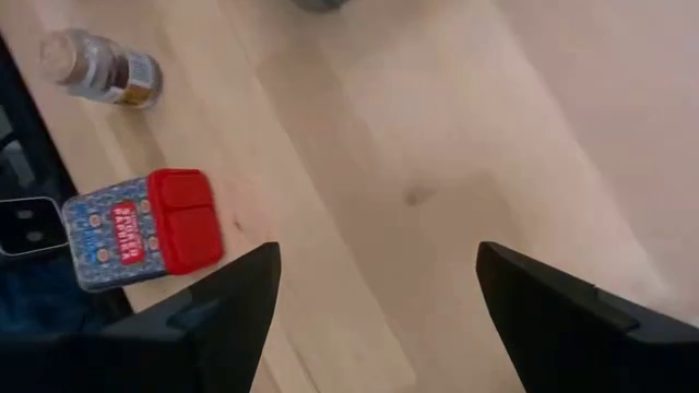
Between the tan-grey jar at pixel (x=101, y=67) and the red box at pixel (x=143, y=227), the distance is 10.1 cm.
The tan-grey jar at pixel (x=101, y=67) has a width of 4.1 cm.
